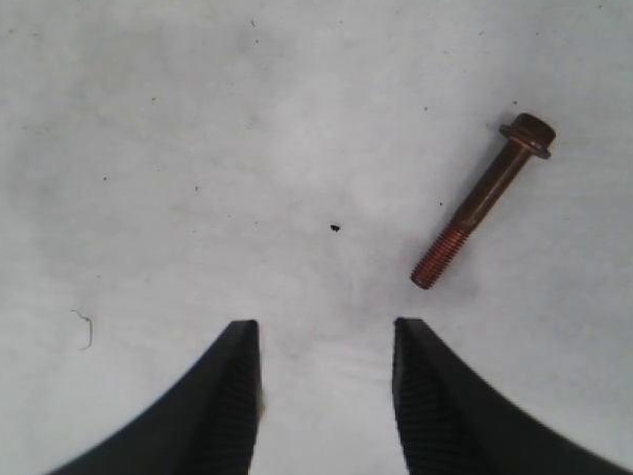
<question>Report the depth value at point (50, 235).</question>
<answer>Approximately 23.6 cm.</answer>
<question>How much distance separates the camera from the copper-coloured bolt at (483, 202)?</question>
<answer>About 18.9 cm from the camera.</answer>
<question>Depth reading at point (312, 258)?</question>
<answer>It's about 21.5 cm away.</answer>
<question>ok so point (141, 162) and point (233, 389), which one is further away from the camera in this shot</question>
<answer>Point (141, 162) is the more distant one.</answer>
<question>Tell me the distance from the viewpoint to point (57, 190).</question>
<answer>The depth is 23.4 cm.</answer>
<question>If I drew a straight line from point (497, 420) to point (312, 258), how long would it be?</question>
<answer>I'd say 14.2 cm.</answer>
